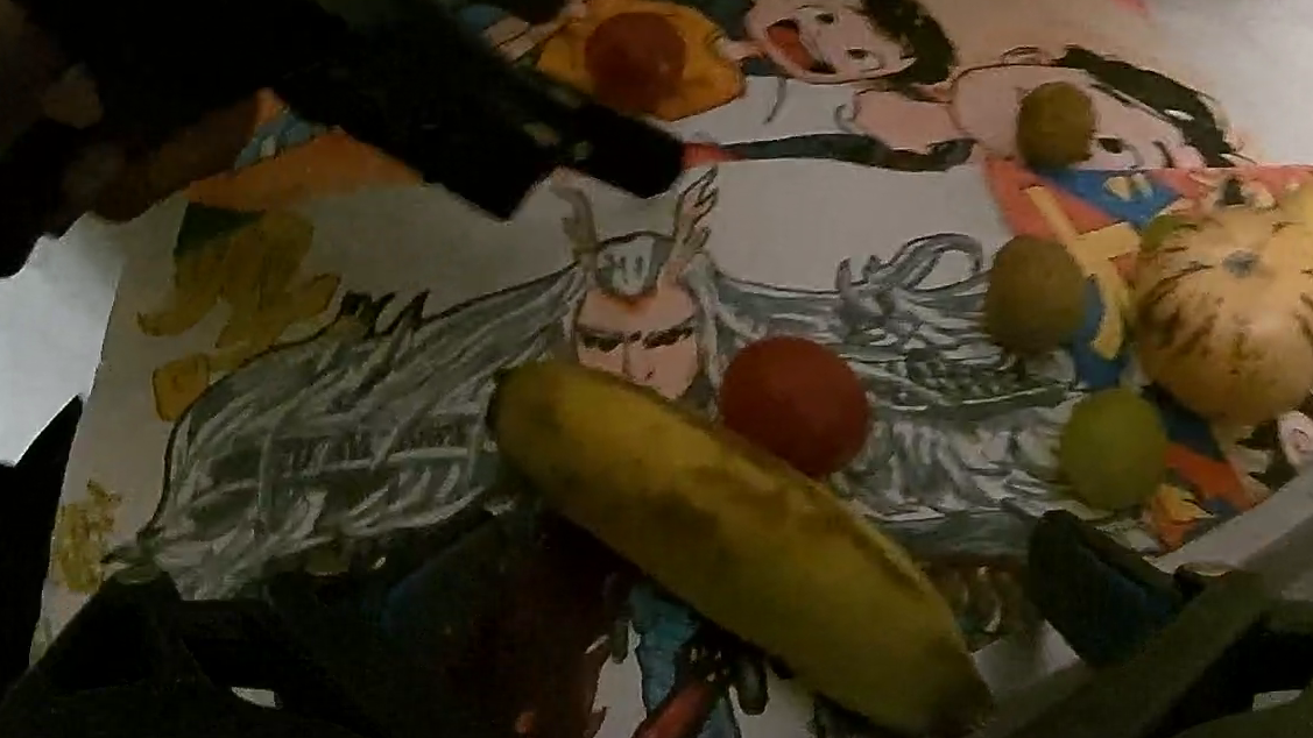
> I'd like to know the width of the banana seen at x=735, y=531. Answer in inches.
1.2 inches
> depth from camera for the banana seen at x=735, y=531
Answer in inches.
5.6 inches
